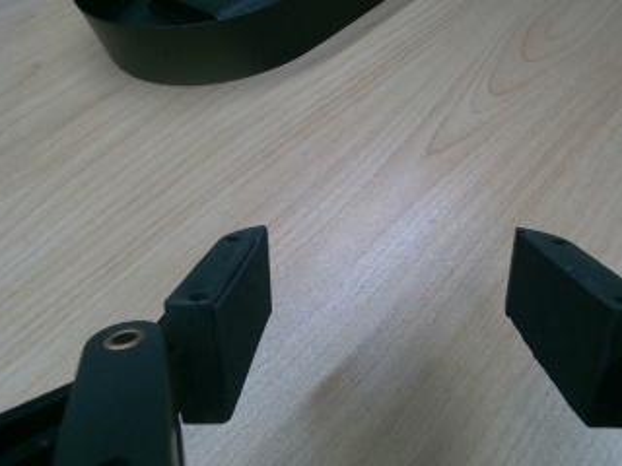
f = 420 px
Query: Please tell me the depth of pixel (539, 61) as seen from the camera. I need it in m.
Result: 0.187
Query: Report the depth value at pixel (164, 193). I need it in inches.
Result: 7.1
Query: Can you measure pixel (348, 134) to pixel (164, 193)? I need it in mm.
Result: 80
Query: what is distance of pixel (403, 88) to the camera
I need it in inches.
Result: 7.6
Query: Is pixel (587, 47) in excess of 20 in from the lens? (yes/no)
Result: No.
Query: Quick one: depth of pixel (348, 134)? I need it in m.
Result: 0.181
